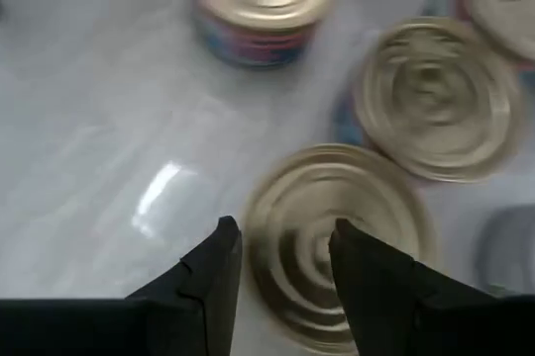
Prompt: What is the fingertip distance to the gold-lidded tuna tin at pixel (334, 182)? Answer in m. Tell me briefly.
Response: Around 0.044 metres to the gold-lidded tuna tin at pixel (334, 182).

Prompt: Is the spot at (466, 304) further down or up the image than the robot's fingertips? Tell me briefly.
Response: The spot at (466, 304) is further down in the image.

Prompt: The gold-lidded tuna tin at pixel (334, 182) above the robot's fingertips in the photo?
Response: Yes.

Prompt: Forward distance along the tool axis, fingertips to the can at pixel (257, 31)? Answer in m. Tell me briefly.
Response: 0.080 metres or so.

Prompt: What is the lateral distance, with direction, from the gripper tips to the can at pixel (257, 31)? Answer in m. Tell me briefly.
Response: Close to 0.009 metres to the left.

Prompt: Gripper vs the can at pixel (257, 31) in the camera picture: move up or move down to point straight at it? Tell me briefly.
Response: Needs to go up.

